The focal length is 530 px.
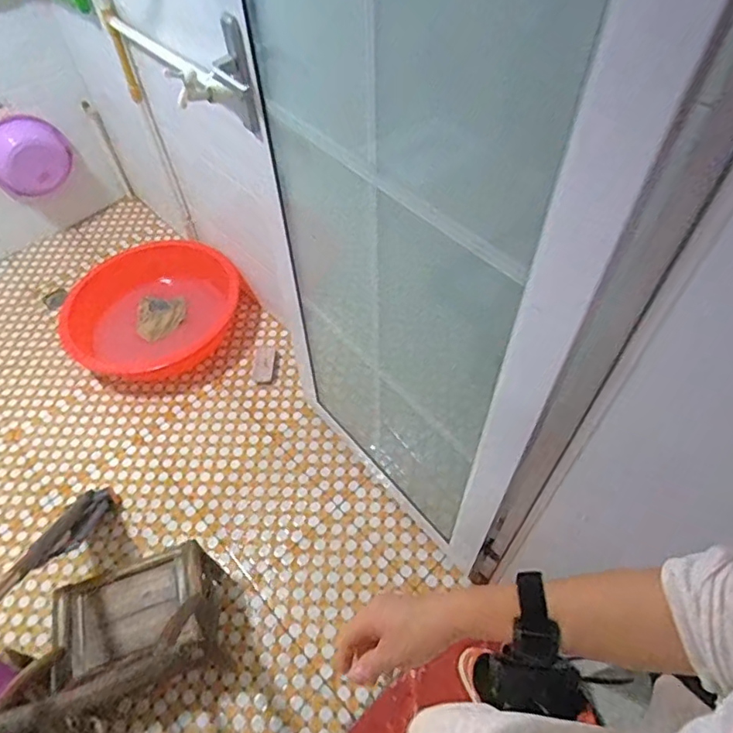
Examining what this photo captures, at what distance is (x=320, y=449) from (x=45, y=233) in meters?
1.543

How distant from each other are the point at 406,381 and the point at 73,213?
1625 millimetres

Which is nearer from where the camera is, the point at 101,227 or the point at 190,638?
the point at 190,638

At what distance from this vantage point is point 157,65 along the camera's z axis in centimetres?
139.5

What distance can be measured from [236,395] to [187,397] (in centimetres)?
16.1

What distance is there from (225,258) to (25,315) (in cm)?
79.8

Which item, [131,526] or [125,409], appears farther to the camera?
[125,409]

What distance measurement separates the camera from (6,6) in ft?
5.536

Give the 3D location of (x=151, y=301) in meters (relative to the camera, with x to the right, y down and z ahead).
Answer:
(-0.762, -0.231, 1.862)

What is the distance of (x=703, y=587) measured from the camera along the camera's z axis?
15.46 inches

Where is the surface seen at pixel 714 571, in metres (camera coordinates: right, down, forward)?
(0.253, 0.150, 0.398)

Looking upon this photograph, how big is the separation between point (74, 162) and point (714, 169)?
7.540 feet

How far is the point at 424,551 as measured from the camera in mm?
1397

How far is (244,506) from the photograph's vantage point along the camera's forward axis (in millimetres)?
1508

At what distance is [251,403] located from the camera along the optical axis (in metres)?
1.694

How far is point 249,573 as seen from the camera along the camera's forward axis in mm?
1404

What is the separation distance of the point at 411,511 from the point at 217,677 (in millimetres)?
614

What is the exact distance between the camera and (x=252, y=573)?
1403mm

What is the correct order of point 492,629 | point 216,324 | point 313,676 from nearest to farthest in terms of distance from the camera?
point 492,629, point 313,676, point 216,324

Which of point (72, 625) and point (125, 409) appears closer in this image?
point (72, 625)

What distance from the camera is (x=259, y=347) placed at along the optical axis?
1814mm

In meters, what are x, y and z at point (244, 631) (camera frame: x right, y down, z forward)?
(-0.299, 0.648, 1.314)

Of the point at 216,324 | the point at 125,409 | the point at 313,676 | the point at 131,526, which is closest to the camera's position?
the point at 313,676
